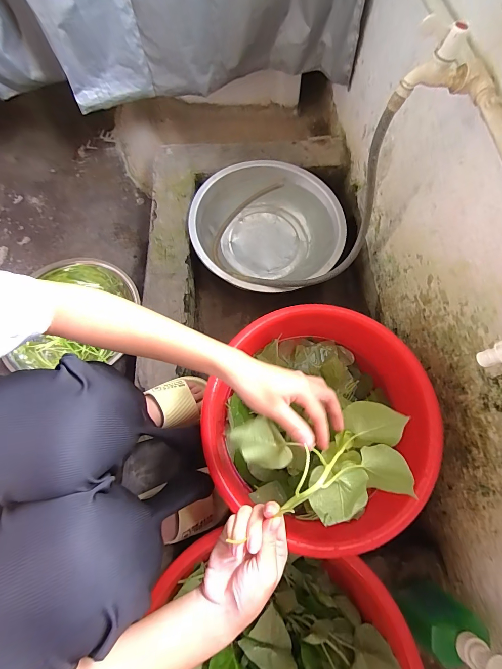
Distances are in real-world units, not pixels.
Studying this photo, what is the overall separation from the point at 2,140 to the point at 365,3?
123.3 cm

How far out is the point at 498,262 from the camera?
426mm

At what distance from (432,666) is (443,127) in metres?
1.024

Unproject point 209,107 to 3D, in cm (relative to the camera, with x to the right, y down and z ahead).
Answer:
(-15.3, -83.2, 112.0)

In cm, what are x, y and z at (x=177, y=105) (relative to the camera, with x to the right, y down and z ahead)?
(-26.8, -83.6, 111.6)

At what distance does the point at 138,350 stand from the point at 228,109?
1166mm

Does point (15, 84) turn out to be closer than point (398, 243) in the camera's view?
No

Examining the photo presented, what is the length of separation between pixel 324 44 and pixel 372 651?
4.559 feet

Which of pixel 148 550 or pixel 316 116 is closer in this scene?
pixel 148 550

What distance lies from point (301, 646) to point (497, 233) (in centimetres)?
65.6

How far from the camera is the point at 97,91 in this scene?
2.814 ft

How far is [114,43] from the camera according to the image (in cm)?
77.7

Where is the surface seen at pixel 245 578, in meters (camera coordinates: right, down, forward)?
(-0.005, 0.219, 0.275)

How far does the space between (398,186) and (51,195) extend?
41.92 inches

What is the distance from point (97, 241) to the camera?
3.198 ft

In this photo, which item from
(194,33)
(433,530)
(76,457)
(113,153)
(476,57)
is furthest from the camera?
(113,153)

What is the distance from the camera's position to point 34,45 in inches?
32.26

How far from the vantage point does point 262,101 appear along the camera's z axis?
3.727 ft

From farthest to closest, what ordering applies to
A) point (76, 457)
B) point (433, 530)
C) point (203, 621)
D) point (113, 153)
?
point (113, 153)
point (433, 530)
point (203, 621)
point (76, 457)

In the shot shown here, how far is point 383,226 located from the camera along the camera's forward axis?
0.749 m

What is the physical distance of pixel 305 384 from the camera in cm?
31.2

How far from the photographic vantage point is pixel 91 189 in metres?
1.042

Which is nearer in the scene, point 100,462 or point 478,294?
point 100,462
